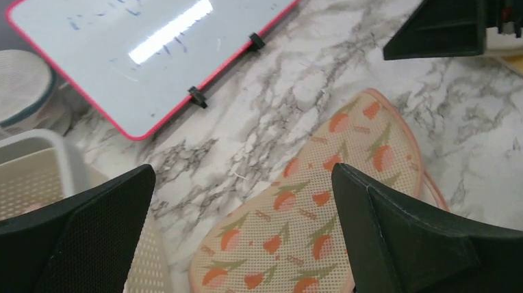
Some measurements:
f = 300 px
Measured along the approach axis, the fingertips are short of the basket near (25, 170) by 95 mm.
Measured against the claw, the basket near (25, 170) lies left.
